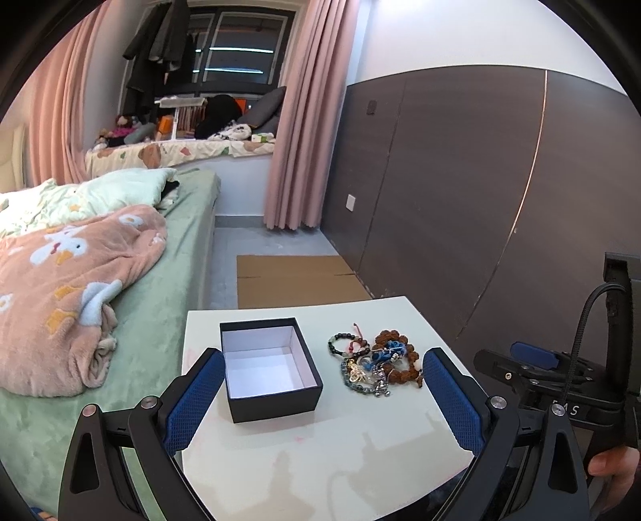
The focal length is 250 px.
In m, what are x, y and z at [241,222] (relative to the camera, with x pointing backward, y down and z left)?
(-1.717, -0.416, 0.596)

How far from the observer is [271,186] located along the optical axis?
59.39 inches

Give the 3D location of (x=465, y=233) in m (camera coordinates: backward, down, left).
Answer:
(-0.710, -0.151, -0.470)

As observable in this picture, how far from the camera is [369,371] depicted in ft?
1.077

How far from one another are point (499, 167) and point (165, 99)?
1902 mm

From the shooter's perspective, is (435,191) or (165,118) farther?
(165,118)

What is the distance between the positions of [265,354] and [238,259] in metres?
1.120

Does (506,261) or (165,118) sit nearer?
(506,261)

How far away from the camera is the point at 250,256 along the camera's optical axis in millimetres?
1416

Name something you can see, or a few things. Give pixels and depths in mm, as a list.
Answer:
- bed [168,289]: 410 mm

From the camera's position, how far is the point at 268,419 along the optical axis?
0.819ft

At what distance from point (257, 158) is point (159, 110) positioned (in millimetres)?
915

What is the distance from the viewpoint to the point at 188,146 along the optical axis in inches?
50.29

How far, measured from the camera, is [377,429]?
10.23 inches

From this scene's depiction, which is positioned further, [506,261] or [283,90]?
[283,90]

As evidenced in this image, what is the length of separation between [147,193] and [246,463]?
0.808 meters

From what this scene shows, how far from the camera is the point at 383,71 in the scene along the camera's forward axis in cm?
101.9

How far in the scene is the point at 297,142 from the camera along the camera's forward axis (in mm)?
1397
